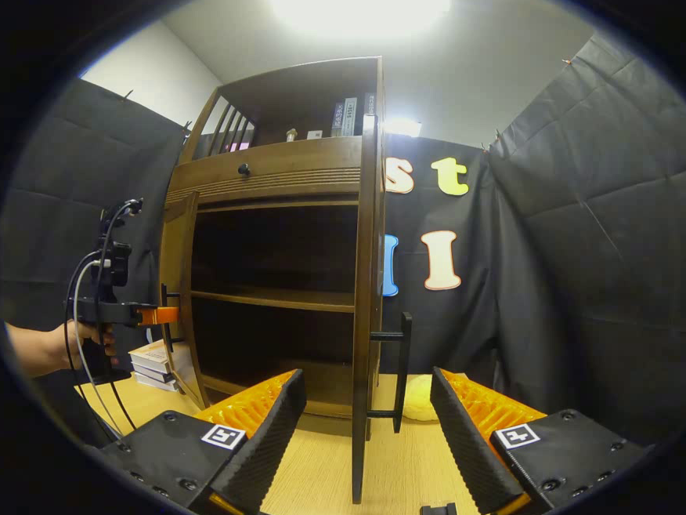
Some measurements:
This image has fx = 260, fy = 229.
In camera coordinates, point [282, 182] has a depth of 49 cm.
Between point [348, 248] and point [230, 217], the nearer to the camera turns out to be point [230, 217].
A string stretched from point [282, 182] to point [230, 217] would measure 22 cm.
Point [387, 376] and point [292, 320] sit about 43 cm from each other.
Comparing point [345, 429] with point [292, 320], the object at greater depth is point [292, 320].
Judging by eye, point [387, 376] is 85 cm from the camera.
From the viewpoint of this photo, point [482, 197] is 111 cm away.
